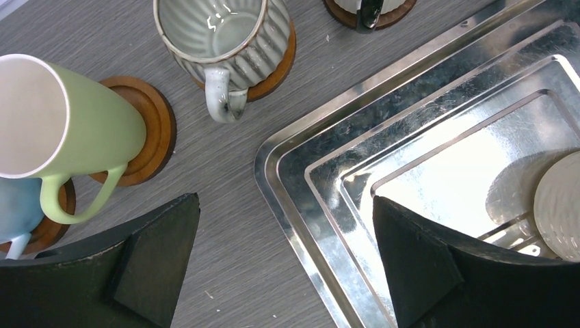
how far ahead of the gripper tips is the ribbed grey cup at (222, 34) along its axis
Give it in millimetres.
190 millimeters

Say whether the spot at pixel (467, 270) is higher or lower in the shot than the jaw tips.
Lower

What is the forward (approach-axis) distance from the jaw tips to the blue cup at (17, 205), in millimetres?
62 millimeters

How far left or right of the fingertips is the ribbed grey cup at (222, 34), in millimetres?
Left by 61 millimeters

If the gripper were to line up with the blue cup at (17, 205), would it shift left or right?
Left

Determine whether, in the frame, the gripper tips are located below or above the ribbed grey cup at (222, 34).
Below

